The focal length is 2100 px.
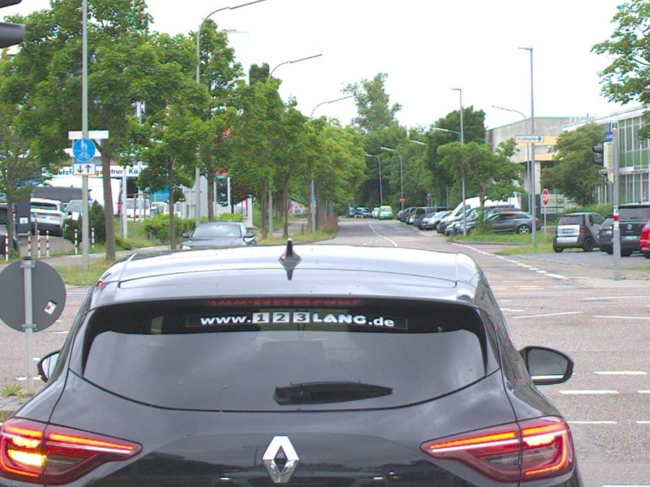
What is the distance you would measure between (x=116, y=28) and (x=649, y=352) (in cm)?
3710

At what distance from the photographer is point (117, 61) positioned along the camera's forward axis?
55.3 metres

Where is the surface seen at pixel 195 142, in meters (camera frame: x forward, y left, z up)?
(67.69, 4.14, 3.25)

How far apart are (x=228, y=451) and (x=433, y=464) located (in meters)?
0.53

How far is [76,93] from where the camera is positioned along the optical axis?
181ft

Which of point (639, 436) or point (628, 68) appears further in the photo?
point (628, 68)

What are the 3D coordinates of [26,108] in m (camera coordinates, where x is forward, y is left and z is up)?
(66.82, 9.47, 4.26)

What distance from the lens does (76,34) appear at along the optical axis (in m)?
56.3

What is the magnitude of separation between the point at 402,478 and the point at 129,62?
49.8m

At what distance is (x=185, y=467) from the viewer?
541 centimetres

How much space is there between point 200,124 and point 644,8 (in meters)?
17.2

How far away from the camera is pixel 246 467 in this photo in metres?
5.37

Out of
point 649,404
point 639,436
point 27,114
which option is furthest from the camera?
point 27,114

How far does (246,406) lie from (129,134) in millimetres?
54372

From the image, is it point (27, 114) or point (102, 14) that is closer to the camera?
point (102, 14)

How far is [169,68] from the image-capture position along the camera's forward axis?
55234mm

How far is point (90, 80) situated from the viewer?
180 feet

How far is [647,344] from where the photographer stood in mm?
23989

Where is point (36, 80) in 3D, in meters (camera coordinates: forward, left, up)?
(56.23, 7.71, 4.33)

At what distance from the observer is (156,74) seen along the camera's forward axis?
54.8 metres

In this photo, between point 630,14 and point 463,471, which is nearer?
point 463,471

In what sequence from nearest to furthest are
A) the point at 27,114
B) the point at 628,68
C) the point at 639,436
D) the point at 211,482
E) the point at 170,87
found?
the point at 211,482 < the point at 639,436 < the point at 170,87 < the point at 628,68 < the point at 27,114

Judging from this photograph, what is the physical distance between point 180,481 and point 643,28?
5296 centimetres
